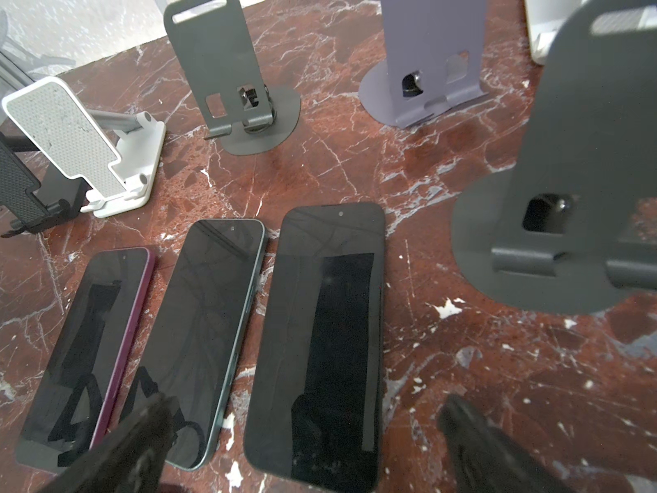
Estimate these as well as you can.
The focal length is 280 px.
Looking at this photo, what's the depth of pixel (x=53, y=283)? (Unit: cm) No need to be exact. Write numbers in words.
twenty-four centimetres
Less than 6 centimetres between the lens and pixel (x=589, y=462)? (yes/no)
no
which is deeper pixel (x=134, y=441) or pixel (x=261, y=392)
pixel (x=261, y=392)
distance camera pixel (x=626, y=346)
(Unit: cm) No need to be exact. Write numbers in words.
fourteen centimetres
